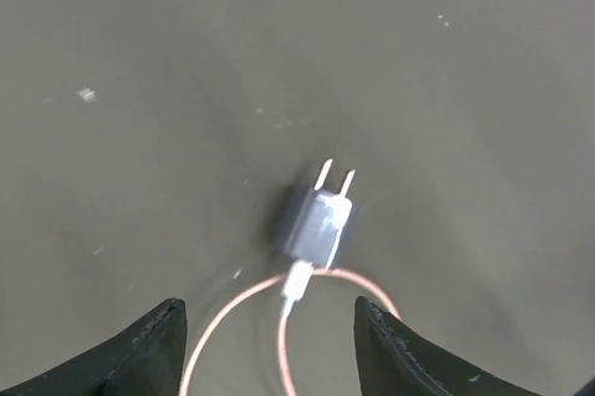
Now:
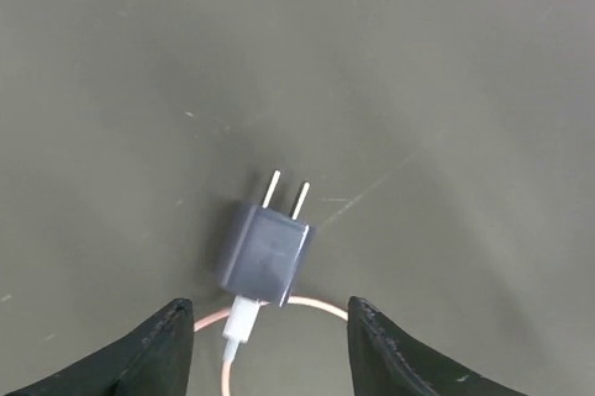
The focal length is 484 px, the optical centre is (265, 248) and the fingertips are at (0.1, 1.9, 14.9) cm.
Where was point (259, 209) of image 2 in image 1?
[315, 189]
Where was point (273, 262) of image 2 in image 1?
[325, 233]
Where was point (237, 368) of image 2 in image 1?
[291, 322]
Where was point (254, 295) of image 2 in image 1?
[308, 261]
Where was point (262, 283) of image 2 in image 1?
[314, 252]
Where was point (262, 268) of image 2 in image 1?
[316, 238]
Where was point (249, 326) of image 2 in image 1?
[303, 287]
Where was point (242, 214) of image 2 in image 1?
[299, 194]
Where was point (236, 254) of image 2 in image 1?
[295, 227]
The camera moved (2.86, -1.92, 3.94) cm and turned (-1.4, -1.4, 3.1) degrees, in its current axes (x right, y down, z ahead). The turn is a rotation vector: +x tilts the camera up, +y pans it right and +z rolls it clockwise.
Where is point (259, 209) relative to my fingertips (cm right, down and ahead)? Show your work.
Same point in image 1: (315, 189)
Lens distortion: small
Without the rotation = (315, 189) rotated by (1.4, 1.4, -3.1) degrees = (324, 174)
Parallax in x = 324 - 259 = 65 px
Pixels from centre = 324 - 265 = 59 px
Depth = (focal length * move right - pixels from centre * move ahead) / parallax = (484 * 2.86 - 59 * 3.94) / 65 = (1384.24 - 232.46) / 65 = 1151.78 / 65 = 17.7 cm
Right of the camera = (x - centre x) * depth / focal length = (259 - 265) * 17.7 / 484 = -0.2 cm
Down from the camera = (y - centre y) * depth / focal length = (209 - 248) * 17.7 / 484 = -1.4 cm
Offset = (right, down, depth) - fingertips = (-0.2, -1.4, 17.7) - (0.1, 1.9, 14.9) = (-0.3, -3.3, 2.8) cm
If I closed now, would that point be between the fingertips? no
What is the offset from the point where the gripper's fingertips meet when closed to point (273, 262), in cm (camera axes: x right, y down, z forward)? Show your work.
Same point in image 1: (325, 233)
Lens distortion: small
Without the rotation = (325, 233) rotated by (1.4, 1.4, -3.1) degrees = (336, 218)
Parallax in x = 336 - 273 = 63 px
Pixels from centre = 336 - 265 = 71 px
Depth = (focal length * move right - pixels from centre * move ahead) / parallax = (484 * 2.86 - 71 * 3.94) / 63 = (1384.24 - 279.74) / 63 = 1104.5 / 63 = 17.5 cm
Right of the camera = (x - centre x) * depth / focal length = (273 - 265) * 17.5 / 484 = 0.3 cm
Down from the camera = (y - centre y) * depth / focal length = (262 - 248) * 17.5 / 484 = 0.5 cm
Offset = (right, down, depth) - fingertips = (0.3, 0.5, 17.5) - (0.1, 1.9, 14.9) = (0.2, -1.4, 2.6) cm
If I closed now, would that point be between the fingertips? no
